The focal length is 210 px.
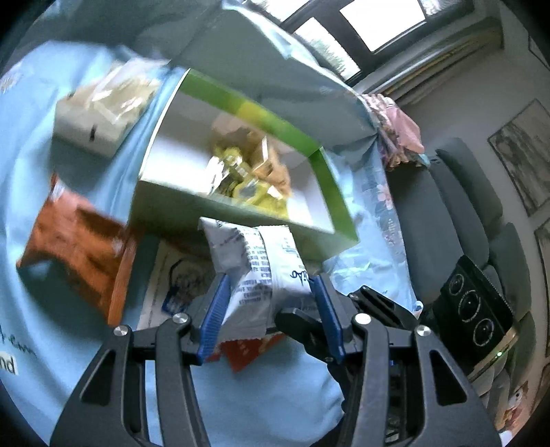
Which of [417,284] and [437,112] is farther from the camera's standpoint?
[437,112]

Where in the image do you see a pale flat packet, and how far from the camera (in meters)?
[172,275], 0.152 meters

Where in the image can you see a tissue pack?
[100,113]

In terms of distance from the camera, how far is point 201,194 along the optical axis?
136mm

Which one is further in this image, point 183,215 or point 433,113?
point 433,113

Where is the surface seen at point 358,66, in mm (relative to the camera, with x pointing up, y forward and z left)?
(1111, 1089, -581)

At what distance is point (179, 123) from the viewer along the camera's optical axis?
24.8 cm

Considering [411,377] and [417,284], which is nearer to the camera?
[411,377]

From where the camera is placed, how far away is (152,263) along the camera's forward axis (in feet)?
0.487

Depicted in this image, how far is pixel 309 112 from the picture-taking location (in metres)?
0.549

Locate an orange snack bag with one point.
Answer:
[76, 248]

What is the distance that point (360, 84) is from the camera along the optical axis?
1189 mm

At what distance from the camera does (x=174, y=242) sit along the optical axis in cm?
17.0

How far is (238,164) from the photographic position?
256mm

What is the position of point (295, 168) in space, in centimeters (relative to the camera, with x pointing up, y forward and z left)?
(11.1, 40.4, -3.8)

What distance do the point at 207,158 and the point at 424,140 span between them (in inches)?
53.94

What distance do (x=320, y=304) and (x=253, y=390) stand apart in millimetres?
127

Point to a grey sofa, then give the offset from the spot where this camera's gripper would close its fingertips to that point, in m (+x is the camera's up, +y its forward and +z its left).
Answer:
(447,206), offset (0.125, 0.659, -0.854)

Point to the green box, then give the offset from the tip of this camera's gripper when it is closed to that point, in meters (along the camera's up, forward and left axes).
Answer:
(330,179), offset (0.110, 0.206, -0.091)

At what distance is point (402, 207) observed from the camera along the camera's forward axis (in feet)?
2.733

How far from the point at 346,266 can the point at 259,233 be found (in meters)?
0.283

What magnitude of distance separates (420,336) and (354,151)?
2.436ft
